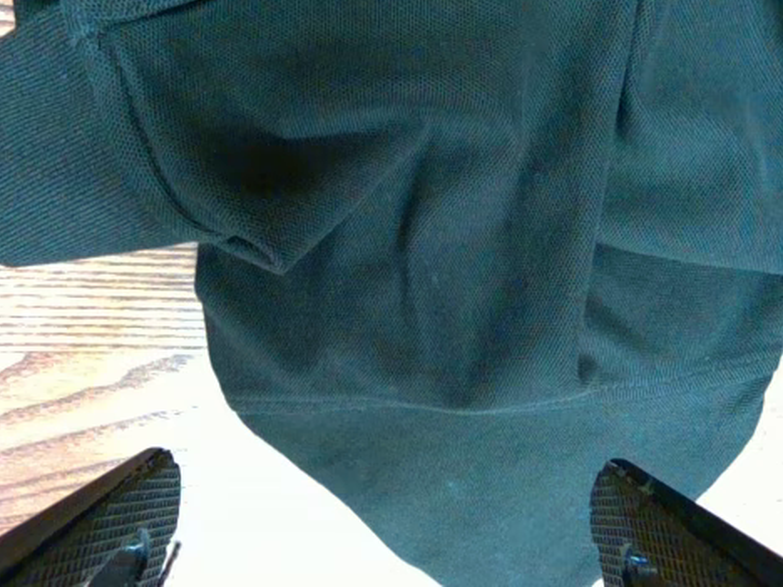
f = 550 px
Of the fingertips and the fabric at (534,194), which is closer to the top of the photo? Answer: The fabric at (534,194) is nearer the top of the photo than the fingertips.
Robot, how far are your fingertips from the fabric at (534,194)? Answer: The gap is 0.088 meters.
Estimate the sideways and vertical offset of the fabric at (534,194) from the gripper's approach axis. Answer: The gripper should go 0.040 meters right and 0.030 meters up.
